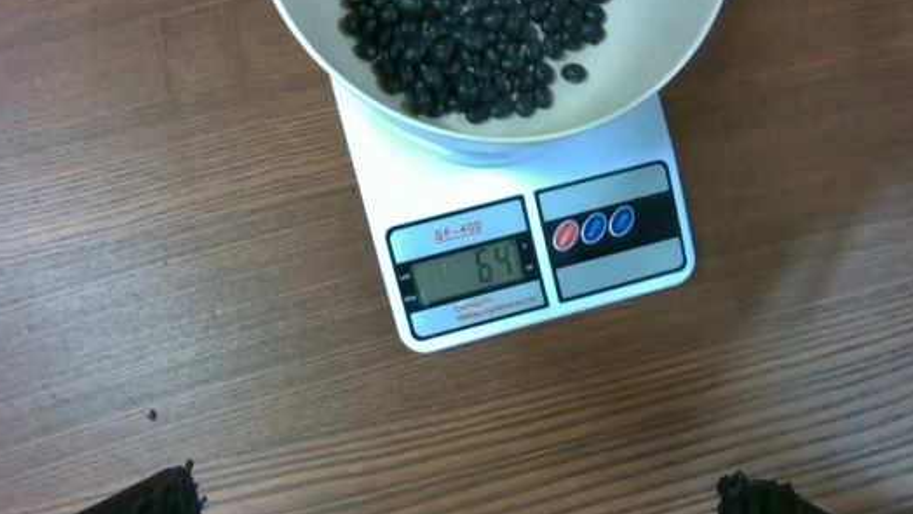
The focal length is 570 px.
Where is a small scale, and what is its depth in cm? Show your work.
Location: (518, 243)
Endpoints: (370, 222), (672, 144)
Size in pixels = √((672 − 370)² + (222 − 144)²) = 312 px
True size ≈ 15.1 cm
Depth = focal length × true size / size in pixels = 570 × 15.1 / 312 = 27.6 cm
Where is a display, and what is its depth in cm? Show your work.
Location: (483, 267)
Endpoints: (417, 286), (518, 258)
Size in pixels = √((518 − 417)² + (286 − 258)²) = 105 px
True size ≈ 5.0 cm
Depth = focal length × true size / size in pixels = 570 × 5.0 / 105 = 27.1 cm
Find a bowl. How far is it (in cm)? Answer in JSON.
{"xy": [661, 18], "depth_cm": 22.1}
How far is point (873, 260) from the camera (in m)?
0.31
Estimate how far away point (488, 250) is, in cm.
27.0
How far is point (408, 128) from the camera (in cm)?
19.1
